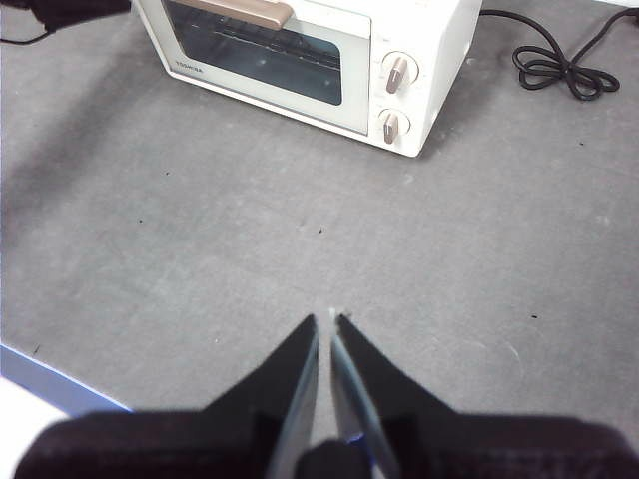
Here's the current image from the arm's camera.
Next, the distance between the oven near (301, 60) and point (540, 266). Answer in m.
Approx. 0.348 metres
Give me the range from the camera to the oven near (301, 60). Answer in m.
Approx. 0.494 metres
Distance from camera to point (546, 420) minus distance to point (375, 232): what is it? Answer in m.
Approx. -0.470 metres
